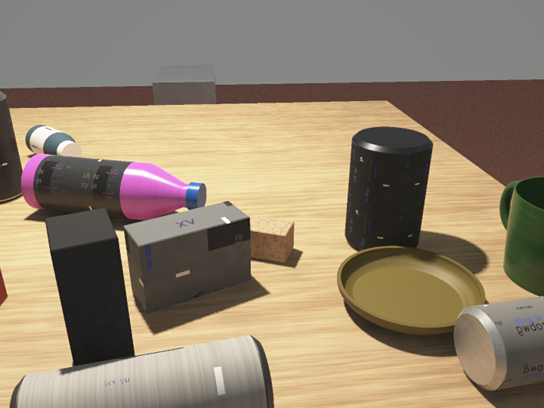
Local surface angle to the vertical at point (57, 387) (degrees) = 81
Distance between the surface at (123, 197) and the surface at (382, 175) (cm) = 26.2
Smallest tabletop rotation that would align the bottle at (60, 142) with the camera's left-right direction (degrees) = 42
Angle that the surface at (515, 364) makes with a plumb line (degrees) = 16
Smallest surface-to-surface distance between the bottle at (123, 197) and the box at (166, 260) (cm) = 7.3
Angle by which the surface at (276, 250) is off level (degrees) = 90
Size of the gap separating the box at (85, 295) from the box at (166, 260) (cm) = 3.4
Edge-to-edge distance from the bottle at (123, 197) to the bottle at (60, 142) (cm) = 8.6
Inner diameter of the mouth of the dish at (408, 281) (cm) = 11.0
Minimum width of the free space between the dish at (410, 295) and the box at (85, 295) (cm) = 16.2
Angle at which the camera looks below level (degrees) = 25
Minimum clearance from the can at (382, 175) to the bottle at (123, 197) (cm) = 15.2
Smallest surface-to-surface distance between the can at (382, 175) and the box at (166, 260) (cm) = 11.3
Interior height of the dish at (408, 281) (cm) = 1.4
